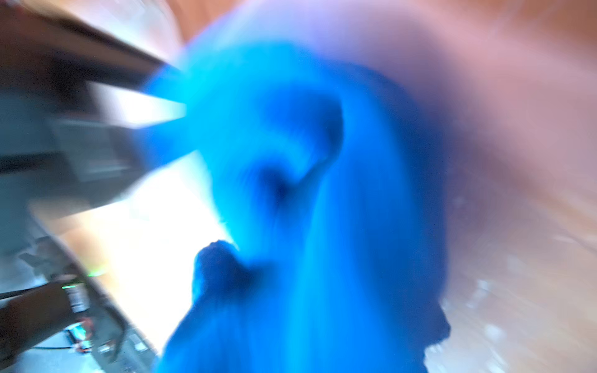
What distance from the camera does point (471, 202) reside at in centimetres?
13.4

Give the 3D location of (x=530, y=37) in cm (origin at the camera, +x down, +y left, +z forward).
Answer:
(-7.5, -13.4, 11.7)

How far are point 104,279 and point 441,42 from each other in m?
0.450

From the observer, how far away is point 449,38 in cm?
13.0

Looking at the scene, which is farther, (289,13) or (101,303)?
(101,303)

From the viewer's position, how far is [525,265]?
0.127 m

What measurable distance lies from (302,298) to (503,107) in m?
0.153

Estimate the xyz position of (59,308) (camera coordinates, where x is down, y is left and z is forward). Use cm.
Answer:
(15.6, 30.7, 27.6)

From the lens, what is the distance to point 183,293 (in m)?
0.242

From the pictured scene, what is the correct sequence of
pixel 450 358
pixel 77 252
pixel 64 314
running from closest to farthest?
pixel 450 358 < pixel 64 314 < pixel 77 252

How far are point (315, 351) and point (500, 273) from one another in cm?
14.3

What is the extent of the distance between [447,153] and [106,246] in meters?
0.402

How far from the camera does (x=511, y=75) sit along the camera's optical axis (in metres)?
0.121

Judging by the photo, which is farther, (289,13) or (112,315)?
(112,315)

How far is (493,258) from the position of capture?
132mm

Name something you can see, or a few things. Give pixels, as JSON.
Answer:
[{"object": "cloth", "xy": [307, 194]}]

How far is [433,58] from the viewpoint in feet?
0.440

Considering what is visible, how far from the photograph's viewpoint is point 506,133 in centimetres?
12.4
